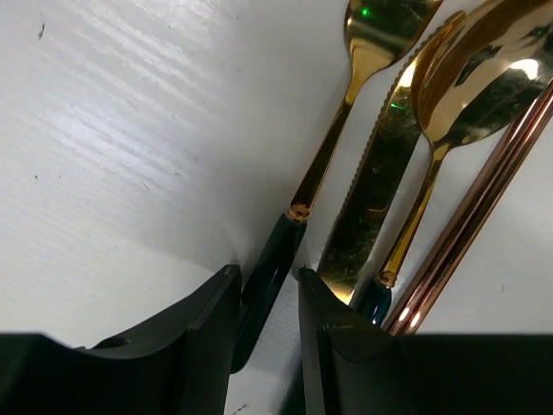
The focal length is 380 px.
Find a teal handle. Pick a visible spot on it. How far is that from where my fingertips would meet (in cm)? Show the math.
Where the fingertips would meet: at (265, 274), depth ≈ 14.9 cm
Teal handle: at (265, 281), depth ≈ 14.6 cm
Forward = object depth − fingertip depth = 14.6 − 14.9 = -0.3 cm
Right of the fingertips ≈ 0.0 cm
Down from the fingertips ≈ 0.3 cm
Straight-line distance = √(forward² + right² + down²) = √((-0.3)² + 0.0² + 0.3²) = 0.4 cm
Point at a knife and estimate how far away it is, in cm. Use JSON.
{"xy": [397, 133], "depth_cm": 12.1}
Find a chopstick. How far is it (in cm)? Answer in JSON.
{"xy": [522, 135], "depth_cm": 12.2}
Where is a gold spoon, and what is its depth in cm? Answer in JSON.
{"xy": [487, 72], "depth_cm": 10.0}
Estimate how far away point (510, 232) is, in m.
0.142
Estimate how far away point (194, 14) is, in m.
0.104
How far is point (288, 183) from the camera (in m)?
0.130
